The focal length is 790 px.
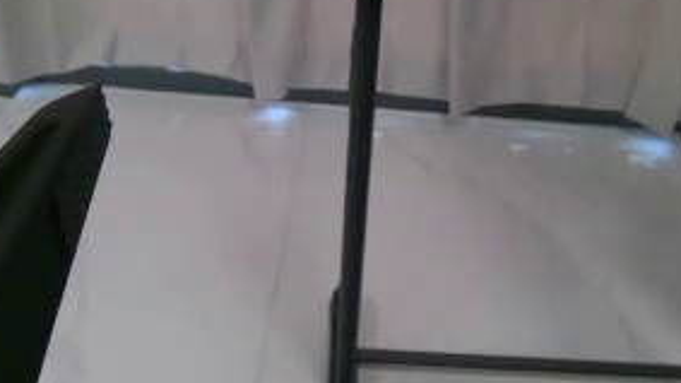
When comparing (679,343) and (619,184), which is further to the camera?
(619,184)

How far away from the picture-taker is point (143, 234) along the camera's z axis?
4.182ft

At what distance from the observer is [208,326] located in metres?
1.121

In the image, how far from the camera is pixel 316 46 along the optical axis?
1.624 m

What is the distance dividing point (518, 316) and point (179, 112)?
0.784 meters

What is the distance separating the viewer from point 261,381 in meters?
1.047

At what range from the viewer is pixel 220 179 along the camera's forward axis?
1414 mm

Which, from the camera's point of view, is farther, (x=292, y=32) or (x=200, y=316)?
(x=292, y=32)

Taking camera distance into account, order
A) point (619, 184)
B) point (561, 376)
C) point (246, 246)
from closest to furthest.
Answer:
point (561, 376) < point (246, 246) < point (619, 184)

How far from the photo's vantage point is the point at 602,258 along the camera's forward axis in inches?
51.68

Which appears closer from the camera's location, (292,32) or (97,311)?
(97,311)

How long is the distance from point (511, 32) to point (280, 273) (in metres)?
0.732

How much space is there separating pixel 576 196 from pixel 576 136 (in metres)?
0.218

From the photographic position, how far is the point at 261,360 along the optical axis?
1.078 metres

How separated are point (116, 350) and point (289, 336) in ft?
0.770

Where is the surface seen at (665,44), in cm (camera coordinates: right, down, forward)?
(65.7, -29.6, 155.3)

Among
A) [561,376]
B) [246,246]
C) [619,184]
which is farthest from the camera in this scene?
[619,184]

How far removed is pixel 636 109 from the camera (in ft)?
5.360

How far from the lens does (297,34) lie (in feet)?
5.248

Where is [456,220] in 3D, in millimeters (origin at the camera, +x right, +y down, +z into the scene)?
(202, 49, 1366)

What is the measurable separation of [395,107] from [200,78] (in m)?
0.416

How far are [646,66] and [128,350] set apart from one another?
115.0cm

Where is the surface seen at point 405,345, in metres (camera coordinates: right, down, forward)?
(0.093, 0.215, 1.120)
